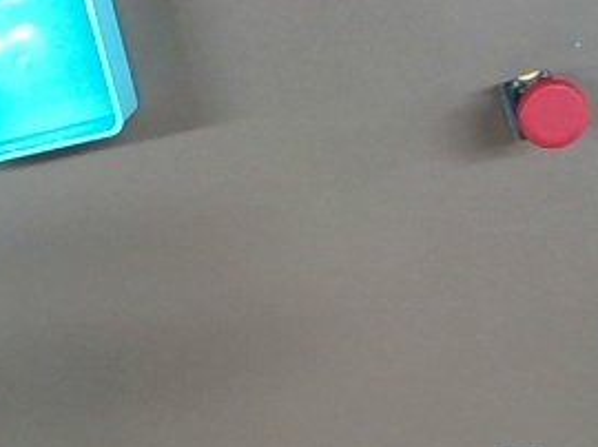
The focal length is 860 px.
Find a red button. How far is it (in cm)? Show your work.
Pixel: (552, 111)
Edges: (517, 112), (590, 112)
Apparent size = 590 − 517 = 73 px
True size ≈ 4.0 cm
Depth = focal length × true size ÷ apparent size = 860 × 4.0 ÷ 73 = 47.1 cm
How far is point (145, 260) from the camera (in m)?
0.569
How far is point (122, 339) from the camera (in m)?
0.577
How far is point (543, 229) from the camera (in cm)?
55.6
